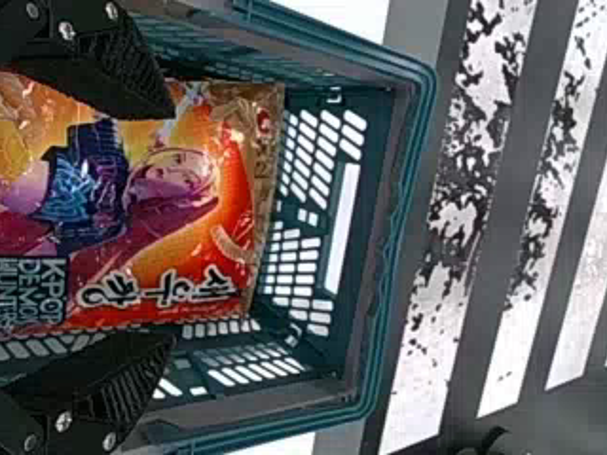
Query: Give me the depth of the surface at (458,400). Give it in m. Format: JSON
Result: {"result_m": 2.03}
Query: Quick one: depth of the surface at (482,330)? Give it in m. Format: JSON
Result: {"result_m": 2.00}
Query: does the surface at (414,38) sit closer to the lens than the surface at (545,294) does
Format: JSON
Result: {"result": true}
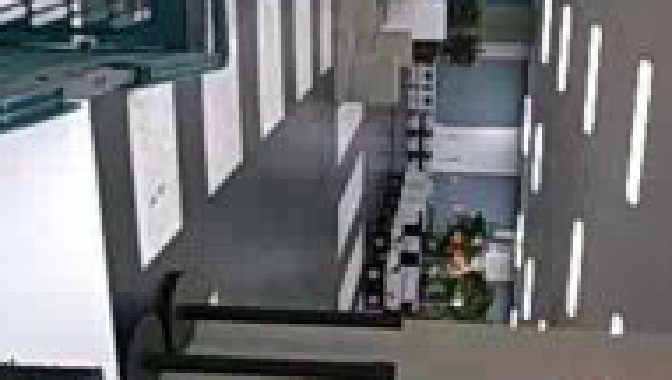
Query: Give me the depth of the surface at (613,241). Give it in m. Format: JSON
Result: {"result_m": 7.20}
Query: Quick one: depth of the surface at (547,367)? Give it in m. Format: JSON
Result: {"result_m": 2.95}
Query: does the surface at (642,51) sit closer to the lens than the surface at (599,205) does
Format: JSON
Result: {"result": true}
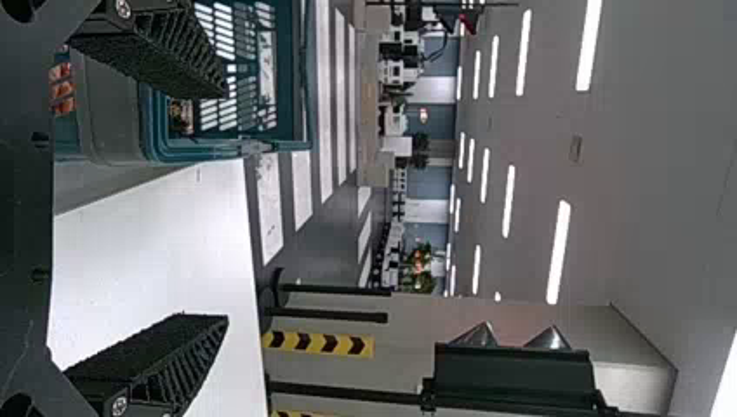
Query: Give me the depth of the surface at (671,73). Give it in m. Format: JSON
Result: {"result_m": 2.46}
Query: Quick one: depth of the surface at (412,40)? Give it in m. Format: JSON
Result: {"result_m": 9.02}
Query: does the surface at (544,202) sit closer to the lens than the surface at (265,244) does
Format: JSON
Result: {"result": false}
